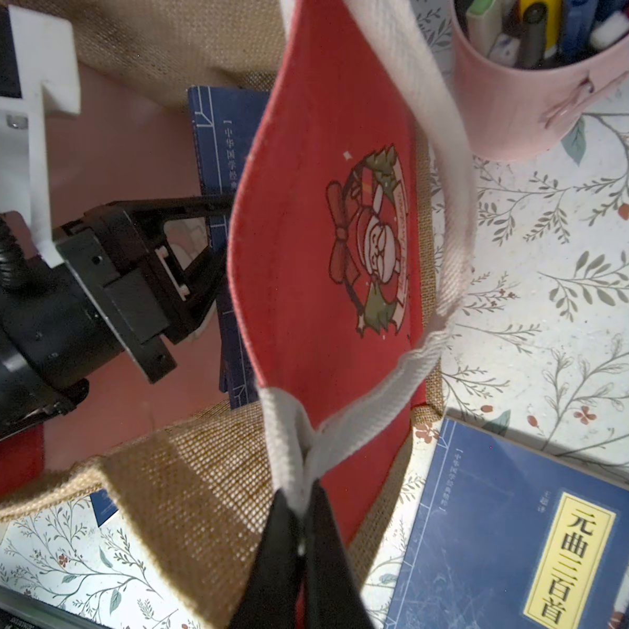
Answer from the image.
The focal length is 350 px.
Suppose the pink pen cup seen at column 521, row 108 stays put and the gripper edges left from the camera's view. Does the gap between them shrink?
no
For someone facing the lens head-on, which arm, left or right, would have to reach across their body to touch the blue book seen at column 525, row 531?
right
